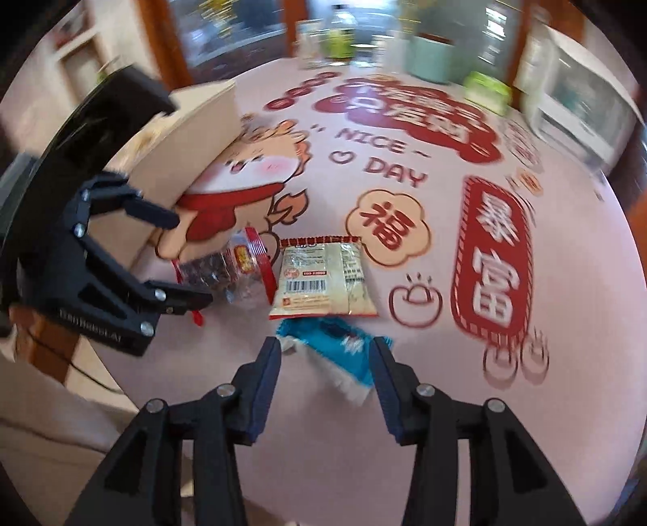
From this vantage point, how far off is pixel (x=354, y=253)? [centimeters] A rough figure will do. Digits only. 19
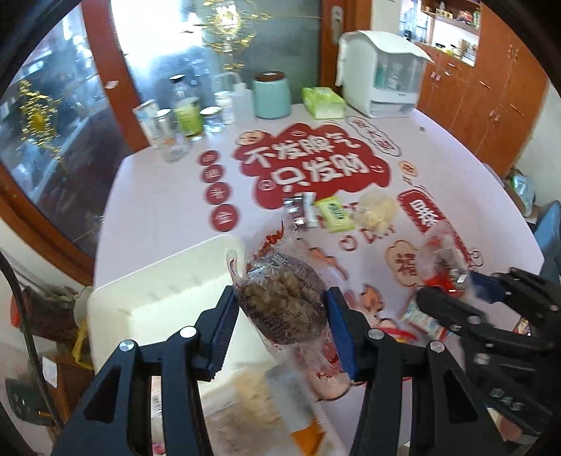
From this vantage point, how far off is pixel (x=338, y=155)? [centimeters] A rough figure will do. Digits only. 46
